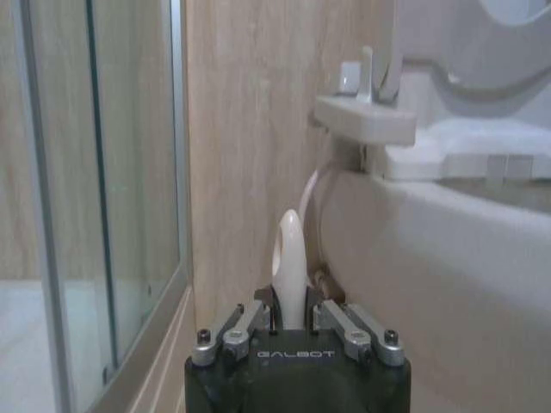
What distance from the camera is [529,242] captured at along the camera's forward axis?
232mm

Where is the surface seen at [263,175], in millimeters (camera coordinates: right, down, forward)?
(-34, -72, 771)

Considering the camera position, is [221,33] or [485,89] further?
[221,33]

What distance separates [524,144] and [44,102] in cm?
65.2

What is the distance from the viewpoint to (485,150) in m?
0.438

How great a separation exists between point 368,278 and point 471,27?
1.063 ft

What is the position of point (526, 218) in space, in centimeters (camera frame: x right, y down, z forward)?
(21.9, 0.5, 24.1)

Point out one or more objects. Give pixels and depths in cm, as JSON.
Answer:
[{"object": "toilet brush", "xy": [288, 266], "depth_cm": 18.3}, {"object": "bowl", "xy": [448, 259], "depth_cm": 29.1}]

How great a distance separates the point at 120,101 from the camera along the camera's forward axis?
43.2 centimetres

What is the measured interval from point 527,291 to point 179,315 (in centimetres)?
62.9

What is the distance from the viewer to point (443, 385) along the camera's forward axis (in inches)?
12.20

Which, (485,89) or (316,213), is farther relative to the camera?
(316,213)

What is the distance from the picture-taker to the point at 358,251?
0.446 metres

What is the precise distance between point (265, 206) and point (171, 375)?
15.45 inches

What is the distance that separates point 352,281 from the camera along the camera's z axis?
0.467 m

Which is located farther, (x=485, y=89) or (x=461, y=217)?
(x=485, y=89)

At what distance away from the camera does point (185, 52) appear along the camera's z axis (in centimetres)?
69.0

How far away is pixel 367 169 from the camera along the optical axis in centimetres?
44.7
